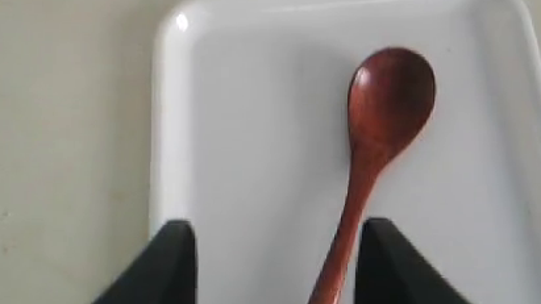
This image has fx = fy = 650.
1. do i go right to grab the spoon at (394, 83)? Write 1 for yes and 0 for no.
1
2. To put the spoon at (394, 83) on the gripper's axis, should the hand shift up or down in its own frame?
The gripper should go down.
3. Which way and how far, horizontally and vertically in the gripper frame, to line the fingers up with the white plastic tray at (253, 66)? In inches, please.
Move 0.5 in left and 1.4 in down.
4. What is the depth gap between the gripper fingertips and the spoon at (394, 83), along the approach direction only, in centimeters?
20.3 cm or so.
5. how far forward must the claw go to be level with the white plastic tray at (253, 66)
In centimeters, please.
Approximately 22.5 cm.
